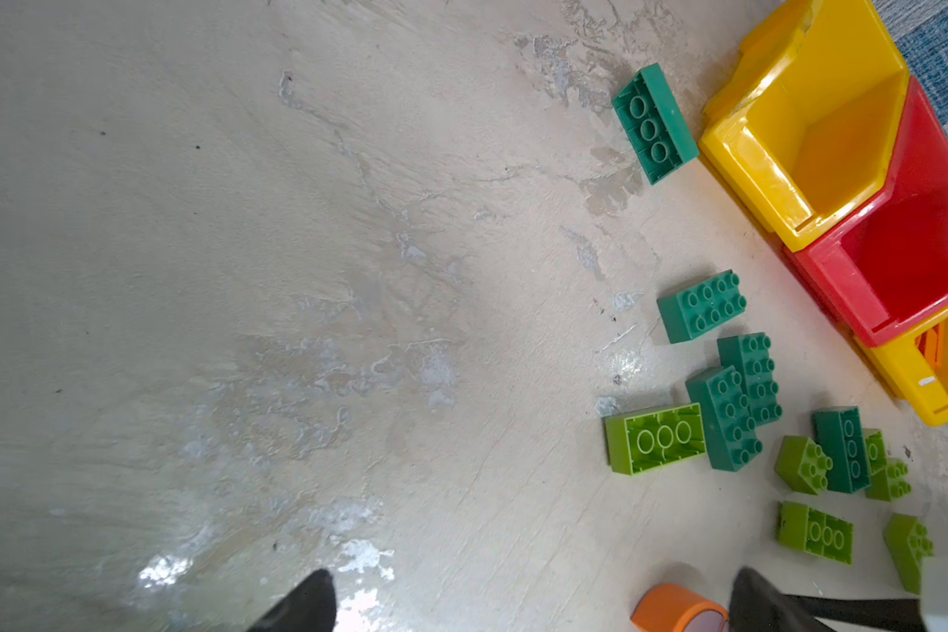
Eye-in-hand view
Question: Question for the scene: gripper goes 20 inches ahead in its facing direction — is the dark teal lego @ 647,108 still beyond it? (yes/no)
Answer: No.

Question: Do we move right or left to line up with the small teal brick @ 708,303?
Answer: Right.

Question: Along the direction of approach, how far does the orange lego @ 679,618 lie ahead of the tips, in inches? No need to be exact. Don't use digits.
Answer: Three inches.

Question: Quick one: lateral offset from the jaws to the orange lego @ 679,618, in inches? No need to be exact. Don't use digits.
Answer: Three inches right.

Question: The small teal brick @ 708,303: still ahead of the fingertips after they advance 20 inches in the direction they face? (yes/no)
Answer: No.

Question: Figure out if the end effector must move up or down in its own image frame to point at the dark teal lego @ 647,108.
Answer: Up.

Question: quick check: the dark teal lego @ 647,108 left or right of the tool tip
Answer: Right.

